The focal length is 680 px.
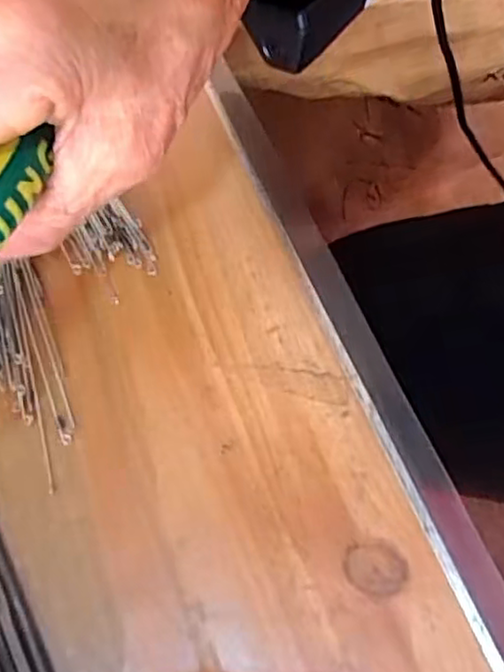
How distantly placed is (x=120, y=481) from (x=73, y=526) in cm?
2.1

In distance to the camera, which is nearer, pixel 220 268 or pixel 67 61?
pixel 67 61

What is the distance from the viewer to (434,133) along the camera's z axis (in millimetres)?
565

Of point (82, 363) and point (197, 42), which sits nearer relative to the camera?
point (197, 42)

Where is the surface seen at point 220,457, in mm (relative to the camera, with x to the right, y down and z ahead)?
(-11, 42, 254)

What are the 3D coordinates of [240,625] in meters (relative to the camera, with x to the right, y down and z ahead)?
(-0.004, 0.093, 0.239)

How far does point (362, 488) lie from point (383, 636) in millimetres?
45

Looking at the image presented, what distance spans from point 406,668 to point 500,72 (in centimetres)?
32.9

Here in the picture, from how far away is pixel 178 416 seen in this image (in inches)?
10.19

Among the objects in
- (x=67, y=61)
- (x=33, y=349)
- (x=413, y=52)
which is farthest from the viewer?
(x=413, y=52)

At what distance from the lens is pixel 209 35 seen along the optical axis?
169 mm

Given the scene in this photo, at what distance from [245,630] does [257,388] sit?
79 millimetres

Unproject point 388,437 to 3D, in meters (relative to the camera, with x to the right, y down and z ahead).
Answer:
(0.049, 0.036, 0.254)

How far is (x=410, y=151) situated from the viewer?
1.879 feet

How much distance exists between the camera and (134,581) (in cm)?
24.3

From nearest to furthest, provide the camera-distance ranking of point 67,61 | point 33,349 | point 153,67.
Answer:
point 67,61, point 153,67, point 33,349

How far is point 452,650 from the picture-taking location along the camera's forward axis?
0.770ft

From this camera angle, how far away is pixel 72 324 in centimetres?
26.6

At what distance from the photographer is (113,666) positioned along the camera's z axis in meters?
0.24

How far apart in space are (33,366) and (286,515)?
0.11m

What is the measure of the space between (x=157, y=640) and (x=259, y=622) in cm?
3.4

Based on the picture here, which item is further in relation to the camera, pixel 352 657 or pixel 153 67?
pixel 352 657

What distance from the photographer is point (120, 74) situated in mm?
152
